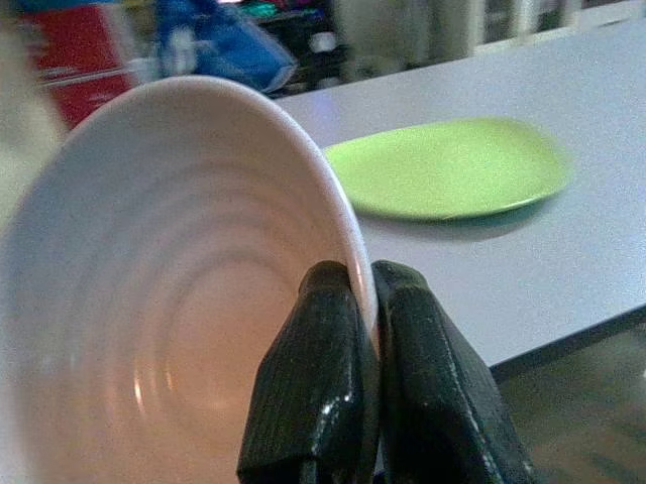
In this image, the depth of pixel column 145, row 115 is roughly 0.122 m.
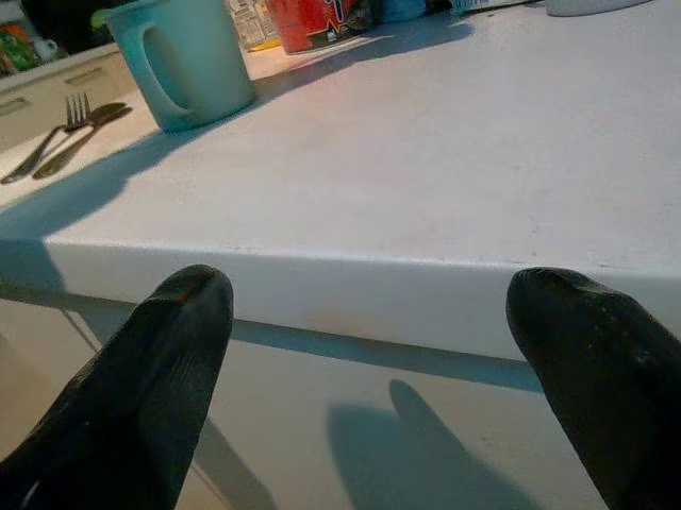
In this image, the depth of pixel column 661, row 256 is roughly 0.101 m.
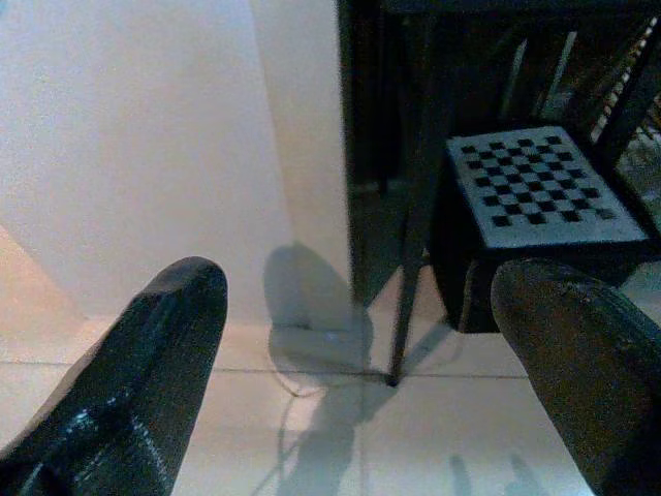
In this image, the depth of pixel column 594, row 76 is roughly 0.943 m.
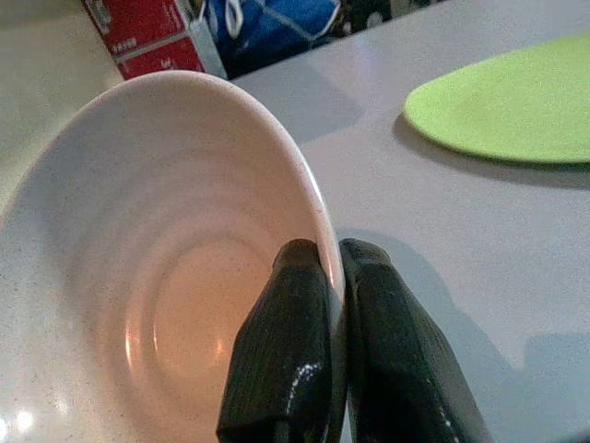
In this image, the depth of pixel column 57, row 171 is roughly 0.146 m.
